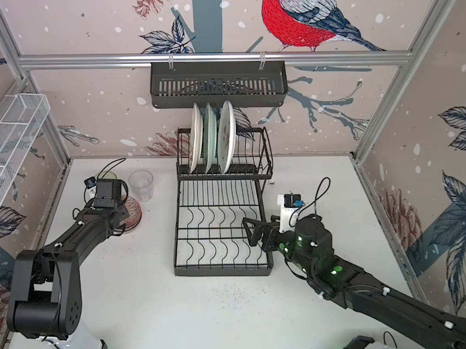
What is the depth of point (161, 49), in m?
0.96
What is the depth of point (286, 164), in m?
1.23
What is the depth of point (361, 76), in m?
1.02
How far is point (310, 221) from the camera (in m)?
0.64
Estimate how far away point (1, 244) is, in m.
0.89
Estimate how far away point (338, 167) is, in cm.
120.7
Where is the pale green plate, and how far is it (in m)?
(209, 127), 0.780 m
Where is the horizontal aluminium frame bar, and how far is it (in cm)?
(25, 60), 94.4 cm
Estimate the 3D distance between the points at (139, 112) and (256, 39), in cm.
46.5
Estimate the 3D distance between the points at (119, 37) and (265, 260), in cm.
79.9
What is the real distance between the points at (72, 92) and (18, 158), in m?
0.35
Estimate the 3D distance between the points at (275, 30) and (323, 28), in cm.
13.8
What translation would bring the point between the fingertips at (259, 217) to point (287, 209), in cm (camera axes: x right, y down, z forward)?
4.3, -3.0, -10.3
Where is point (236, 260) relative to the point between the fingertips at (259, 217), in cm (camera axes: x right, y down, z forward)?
-4.8, 14.2, 10.6
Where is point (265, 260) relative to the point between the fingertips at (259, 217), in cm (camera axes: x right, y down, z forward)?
4.3, 14.2, 11.5
